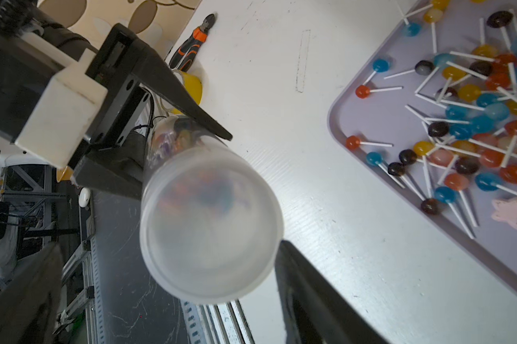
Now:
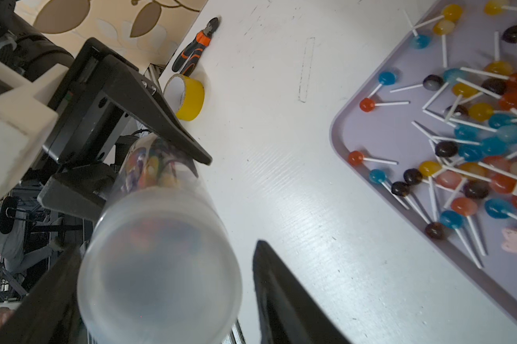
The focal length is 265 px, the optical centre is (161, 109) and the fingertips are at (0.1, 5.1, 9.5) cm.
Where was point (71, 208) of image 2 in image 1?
[104, 185]
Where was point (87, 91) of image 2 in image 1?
[117, 74]
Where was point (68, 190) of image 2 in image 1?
[100, 167]
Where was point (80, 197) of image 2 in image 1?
[111, 174]
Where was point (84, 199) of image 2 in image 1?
[116, 176]
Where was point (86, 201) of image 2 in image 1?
[117, 177]
